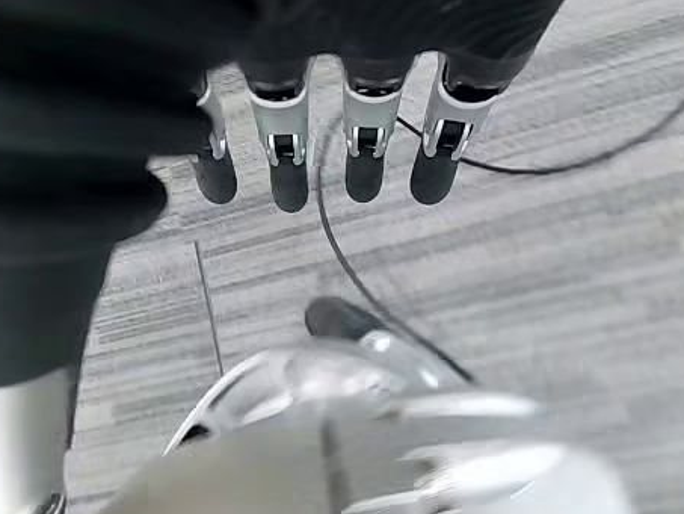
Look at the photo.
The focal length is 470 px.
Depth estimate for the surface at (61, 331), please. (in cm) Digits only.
6.3

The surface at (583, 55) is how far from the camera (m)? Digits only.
0.648

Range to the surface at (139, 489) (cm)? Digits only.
12.0

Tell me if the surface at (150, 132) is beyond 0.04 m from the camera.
yes

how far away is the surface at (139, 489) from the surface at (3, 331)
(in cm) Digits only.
8.6

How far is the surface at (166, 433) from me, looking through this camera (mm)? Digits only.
612

